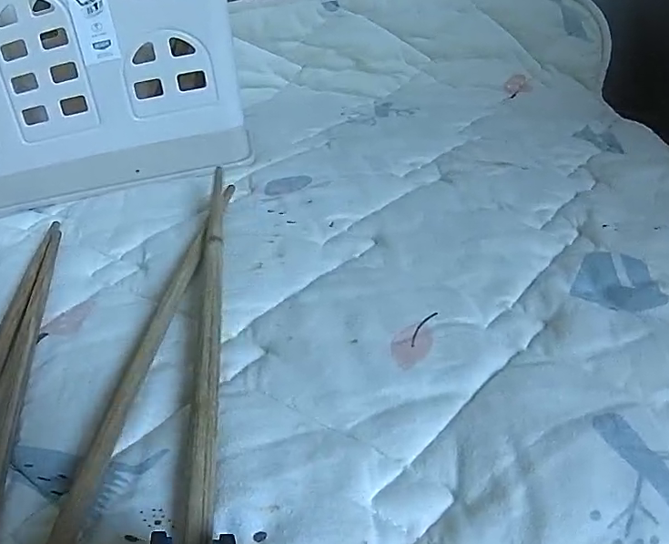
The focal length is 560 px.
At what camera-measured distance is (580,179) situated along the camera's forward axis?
29.1 centimetres

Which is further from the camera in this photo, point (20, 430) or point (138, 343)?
point (138, 343)

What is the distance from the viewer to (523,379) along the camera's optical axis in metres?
0.164

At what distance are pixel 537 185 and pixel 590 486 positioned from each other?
7.16 inches

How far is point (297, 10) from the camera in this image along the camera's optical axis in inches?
15.10

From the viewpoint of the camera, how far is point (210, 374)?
0.161m

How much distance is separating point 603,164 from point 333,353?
0.237 meters

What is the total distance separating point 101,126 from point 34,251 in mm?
78

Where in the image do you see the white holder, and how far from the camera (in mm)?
[59, 91], 256 mm

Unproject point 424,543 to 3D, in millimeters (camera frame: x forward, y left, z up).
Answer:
(119, -24, -61)

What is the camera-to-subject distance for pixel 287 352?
174mm

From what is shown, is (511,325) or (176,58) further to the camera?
(176,58)

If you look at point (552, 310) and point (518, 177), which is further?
point (518, 177)

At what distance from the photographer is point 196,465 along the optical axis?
0.435 feet

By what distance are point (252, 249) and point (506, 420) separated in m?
0.122

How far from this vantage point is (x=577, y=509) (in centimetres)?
12.4

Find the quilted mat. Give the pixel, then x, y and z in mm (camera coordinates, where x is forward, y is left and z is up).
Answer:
(504, 336), at (180, -57, -19)

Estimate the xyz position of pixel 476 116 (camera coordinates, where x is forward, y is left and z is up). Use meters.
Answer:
(0.372, -0.101, 0.110)

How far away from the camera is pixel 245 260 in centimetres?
22.0
